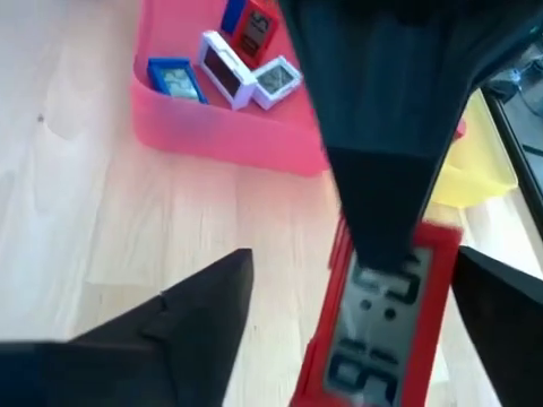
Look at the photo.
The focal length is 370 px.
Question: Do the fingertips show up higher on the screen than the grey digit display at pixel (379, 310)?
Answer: Yes.

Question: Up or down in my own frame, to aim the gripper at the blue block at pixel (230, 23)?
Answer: Up.

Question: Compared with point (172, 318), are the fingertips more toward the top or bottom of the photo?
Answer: Top.

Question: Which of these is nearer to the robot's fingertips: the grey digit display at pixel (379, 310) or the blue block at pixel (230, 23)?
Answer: The grey digit display.

